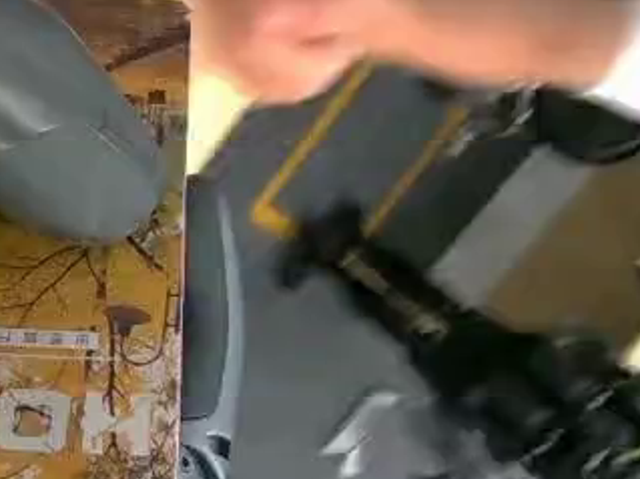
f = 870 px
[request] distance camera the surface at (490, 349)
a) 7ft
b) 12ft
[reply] a
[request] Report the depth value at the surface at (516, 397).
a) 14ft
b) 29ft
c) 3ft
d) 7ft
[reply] d
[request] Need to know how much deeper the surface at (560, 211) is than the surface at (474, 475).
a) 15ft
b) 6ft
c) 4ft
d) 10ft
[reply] c
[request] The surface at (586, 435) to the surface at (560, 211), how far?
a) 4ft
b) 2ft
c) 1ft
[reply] a
